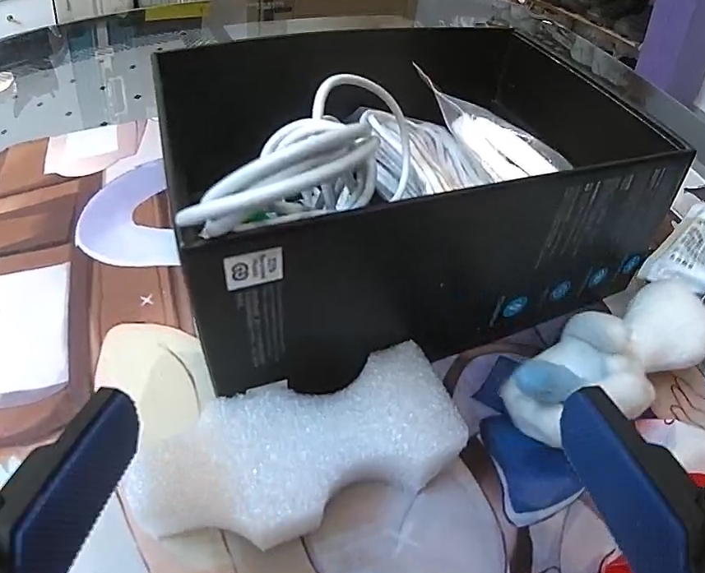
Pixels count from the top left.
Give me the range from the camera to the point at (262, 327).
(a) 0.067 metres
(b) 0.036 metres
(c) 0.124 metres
c
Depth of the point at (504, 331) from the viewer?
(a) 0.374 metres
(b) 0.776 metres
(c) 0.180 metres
c
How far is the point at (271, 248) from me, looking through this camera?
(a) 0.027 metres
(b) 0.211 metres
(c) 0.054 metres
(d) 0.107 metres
d
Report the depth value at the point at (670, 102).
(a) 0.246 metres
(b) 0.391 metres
b
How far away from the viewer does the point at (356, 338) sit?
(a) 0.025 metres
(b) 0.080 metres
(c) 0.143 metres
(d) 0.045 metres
c
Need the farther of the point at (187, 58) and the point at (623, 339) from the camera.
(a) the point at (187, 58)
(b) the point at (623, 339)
a
